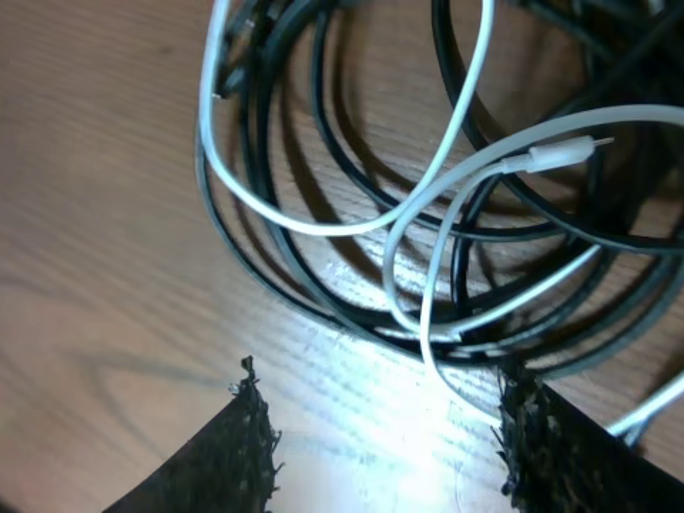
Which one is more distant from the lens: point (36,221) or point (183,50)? Point (36,221).
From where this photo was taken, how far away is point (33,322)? 27.3 centimeters.
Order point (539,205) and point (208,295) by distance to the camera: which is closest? Point (539,205).
